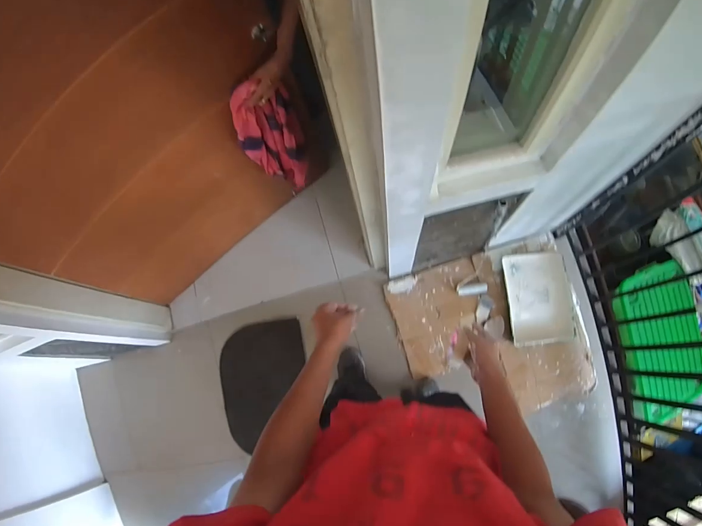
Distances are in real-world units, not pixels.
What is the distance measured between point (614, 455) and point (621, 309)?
0.67m

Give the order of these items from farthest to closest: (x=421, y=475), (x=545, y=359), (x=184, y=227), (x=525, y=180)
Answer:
(x=545, y=359) → (x=184, y=227) → (x=525, y=180) → (x=421, y=475)

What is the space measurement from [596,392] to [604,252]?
67.9 cm

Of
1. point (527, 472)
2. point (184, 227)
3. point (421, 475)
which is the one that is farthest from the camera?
point (184, 227)

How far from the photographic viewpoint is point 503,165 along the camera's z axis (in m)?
0.74

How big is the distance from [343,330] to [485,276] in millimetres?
928

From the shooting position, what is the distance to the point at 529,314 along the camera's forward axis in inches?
50.03

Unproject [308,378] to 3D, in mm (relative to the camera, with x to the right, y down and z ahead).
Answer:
(-58, 158, 486)

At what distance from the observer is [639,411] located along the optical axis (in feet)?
3.76

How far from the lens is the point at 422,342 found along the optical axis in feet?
4.42

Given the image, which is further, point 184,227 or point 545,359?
point 545,359

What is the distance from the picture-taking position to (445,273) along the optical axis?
1402 millimetres

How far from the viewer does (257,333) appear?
4.548 ft

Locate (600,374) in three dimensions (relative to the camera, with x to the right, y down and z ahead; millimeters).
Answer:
(1034, 432, 1214)

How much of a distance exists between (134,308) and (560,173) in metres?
1.55

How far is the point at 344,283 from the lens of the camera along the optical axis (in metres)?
1.43

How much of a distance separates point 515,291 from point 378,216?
744 mm

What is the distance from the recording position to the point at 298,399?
0.45 meters

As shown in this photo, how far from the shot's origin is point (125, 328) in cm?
122.6

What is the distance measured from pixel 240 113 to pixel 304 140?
11.23 inches

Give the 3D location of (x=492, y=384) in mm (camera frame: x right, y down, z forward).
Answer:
(221, 186, 523)

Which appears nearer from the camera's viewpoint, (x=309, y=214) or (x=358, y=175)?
(x=358, y=175)

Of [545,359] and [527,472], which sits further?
[545,359]
